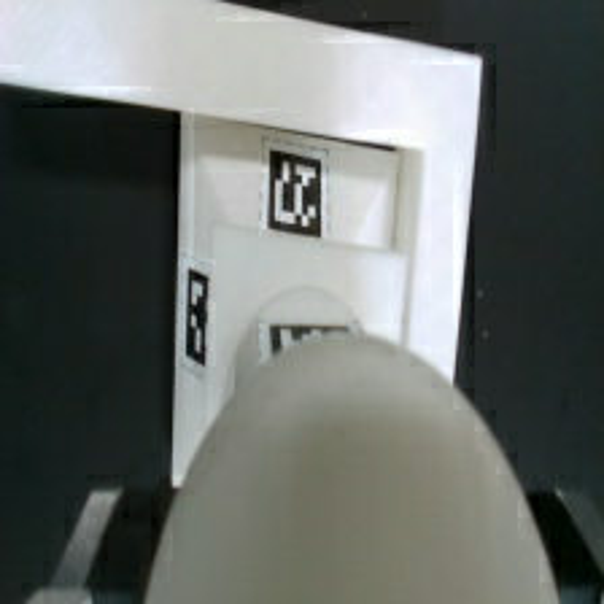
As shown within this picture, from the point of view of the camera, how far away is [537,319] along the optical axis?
0.680 feet

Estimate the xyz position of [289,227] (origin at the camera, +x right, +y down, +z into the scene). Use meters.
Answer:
(-0.006, -0.015, 0.163)

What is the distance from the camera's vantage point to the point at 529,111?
19.3 centimetres

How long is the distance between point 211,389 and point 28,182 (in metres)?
0.097

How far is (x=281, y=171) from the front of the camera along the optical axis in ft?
0.537

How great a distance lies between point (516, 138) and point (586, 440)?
0.328ft

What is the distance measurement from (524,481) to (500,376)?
3.7 cm

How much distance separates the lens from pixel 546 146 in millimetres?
197

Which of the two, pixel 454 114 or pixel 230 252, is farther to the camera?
pixel 454 114

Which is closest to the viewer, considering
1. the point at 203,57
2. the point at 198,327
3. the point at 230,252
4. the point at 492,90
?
the point at 230,252

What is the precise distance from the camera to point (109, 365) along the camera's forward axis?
0.176m

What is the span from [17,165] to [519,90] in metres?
0.208

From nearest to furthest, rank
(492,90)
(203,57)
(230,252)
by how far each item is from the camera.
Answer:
(230,252) < (203,57) < (492,90)

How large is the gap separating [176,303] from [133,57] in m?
0.061

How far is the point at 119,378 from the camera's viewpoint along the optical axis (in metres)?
0.178

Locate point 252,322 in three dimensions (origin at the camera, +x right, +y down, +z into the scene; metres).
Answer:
(-0.015, 0.004, 0.121)

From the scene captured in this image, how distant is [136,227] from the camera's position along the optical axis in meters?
0.171

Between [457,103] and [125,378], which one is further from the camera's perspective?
[125,378]

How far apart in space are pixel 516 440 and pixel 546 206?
0.066 metres

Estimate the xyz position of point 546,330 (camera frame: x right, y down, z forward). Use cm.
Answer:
(11.7, 0.9, 20.9)

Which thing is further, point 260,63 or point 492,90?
point 492,90

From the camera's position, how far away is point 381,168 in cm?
17.1

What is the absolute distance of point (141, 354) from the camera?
0.584ft
